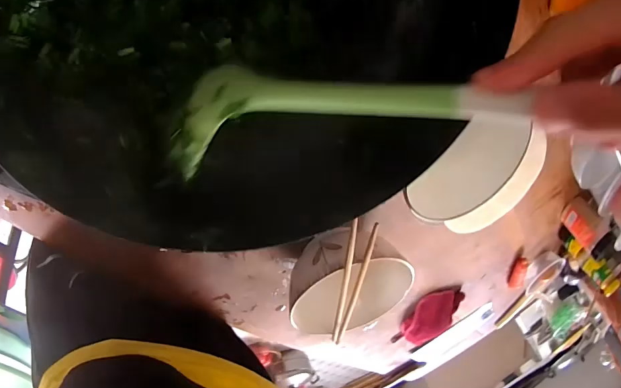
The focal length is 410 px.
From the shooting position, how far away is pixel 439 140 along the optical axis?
0.237 meters

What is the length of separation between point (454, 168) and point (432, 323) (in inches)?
16.96

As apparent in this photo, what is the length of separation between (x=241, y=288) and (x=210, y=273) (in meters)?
0.062

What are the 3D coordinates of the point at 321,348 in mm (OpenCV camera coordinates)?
(29, 295, 756)

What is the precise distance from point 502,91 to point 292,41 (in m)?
0.164

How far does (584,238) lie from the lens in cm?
67.6

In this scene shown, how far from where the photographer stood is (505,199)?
602 millimetres

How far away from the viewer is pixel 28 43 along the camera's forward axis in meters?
0.178

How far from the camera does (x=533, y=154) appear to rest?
542mm

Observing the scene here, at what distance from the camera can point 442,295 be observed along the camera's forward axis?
70.1 centimetres

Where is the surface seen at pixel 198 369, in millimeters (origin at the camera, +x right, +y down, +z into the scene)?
(-92, 157, 332)

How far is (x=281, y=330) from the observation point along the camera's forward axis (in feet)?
2.083

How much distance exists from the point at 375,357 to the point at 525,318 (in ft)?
1.875

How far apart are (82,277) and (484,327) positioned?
39.31 inches

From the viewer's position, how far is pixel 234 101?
202 millimetres

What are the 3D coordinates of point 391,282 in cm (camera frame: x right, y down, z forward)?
(10.5, 11.2, 51.0)

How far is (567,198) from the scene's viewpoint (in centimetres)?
68.2
